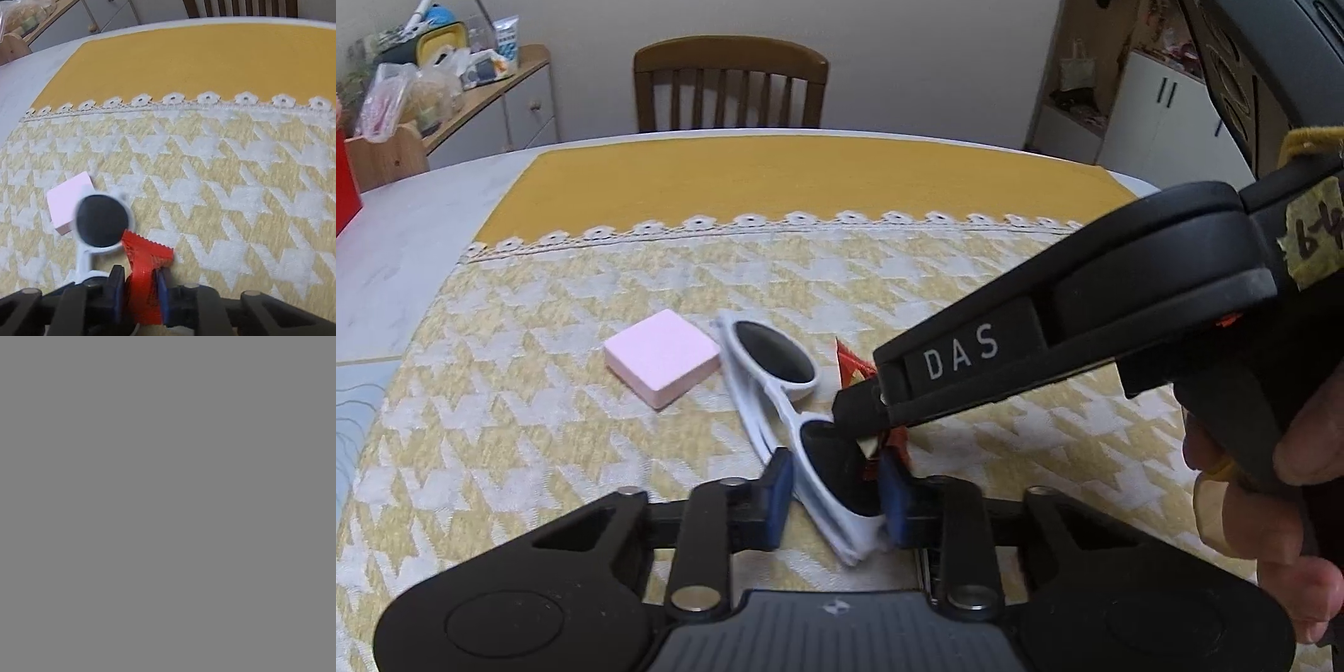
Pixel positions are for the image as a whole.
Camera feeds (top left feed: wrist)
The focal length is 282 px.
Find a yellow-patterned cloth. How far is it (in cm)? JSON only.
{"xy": [280, 184], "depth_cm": 18.0}
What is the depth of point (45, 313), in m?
0.086
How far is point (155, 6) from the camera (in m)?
0.892
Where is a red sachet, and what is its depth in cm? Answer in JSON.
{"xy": [144, 271], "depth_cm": 12.9}
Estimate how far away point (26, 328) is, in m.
0.070
